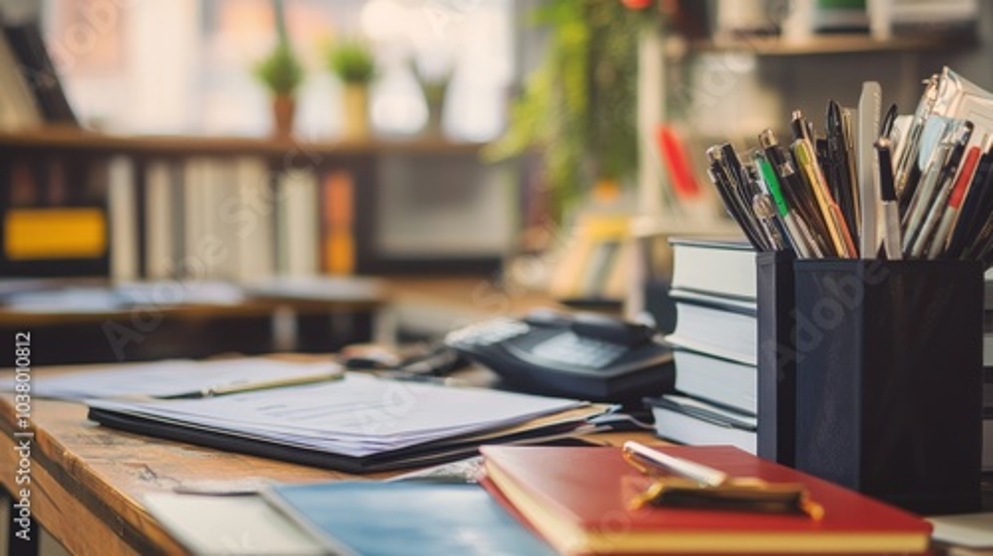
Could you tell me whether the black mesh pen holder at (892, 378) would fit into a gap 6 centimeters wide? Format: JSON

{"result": false}

